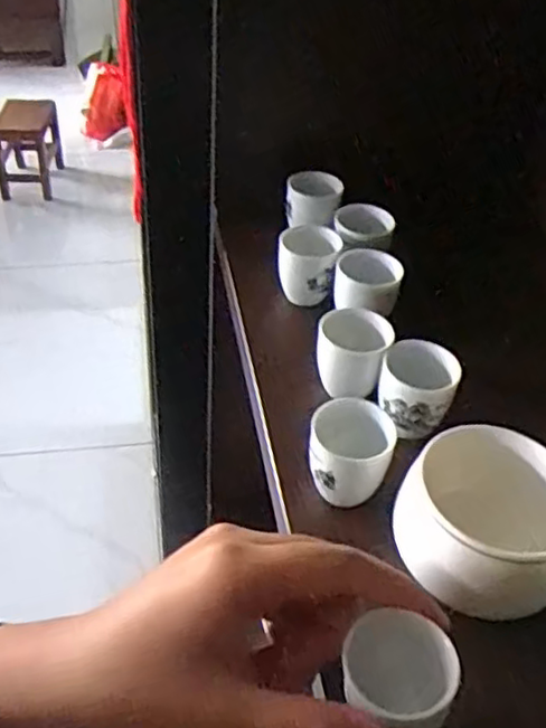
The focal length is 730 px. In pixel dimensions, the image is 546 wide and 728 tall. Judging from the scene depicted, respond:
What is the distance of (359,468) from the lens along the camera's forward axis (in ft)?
1.017

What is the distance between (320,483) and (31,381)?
198.7 centimetres

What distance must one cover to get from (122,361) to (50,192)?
36.10 inches

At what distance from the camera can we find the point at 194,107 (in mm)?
1198

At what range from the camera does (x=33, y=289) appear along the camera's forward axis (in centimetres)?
231.2

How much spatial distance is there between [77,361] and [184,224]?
106.6 centimetres

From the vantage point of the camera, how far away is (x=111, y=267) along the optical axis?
2.261m

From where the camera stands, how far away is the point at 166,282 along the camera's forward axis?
1.265 metres

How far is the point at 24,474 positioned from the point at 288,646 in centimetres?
158.6

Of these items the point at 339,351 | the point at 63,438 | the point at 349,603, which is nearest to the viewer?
the point at 349,603

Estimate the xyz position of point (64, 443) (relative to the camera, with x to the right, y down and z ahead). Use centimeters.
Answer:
(-50.8, 19.2, 175.6)

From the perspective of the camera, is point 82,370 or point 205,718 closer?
point 205,718

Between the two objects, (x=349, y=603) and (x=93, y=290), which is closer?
(x=349, y=603)

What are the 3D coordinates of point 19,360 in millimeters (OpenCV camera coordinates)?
(-774, -11, 2182)

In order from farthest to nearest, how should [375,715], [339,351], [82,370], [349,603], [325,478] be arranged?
[82,370] → [339,351] → [325,478] → [349,603] → [375,715]

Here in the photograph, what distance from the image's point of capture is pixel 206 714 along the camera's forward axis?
0.765 feet

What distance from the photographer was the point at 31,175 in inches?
100.49

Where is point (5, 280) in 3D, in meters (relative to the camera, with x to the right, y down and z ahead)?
(-0.876, -0.275, 2.321)

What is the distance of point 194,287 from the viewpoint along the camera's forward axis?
126.5 cm

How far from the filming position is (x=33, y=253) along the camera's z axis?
242.8cm

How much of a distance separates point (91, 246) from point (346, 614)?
222.2 cm

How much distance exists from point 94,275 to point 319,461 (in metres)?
2.060

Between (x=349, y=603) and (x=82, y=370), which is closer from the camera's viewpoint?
(x=349, y=603)
